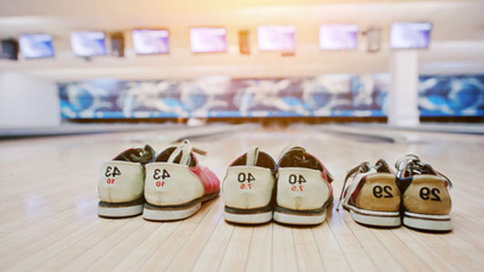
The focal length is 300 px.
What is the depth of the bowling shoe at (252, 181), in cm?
115.1
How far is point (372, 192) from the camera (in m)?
1.13
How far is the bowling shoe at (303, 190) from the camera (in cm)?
114.4
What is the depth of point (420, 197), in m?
1.09
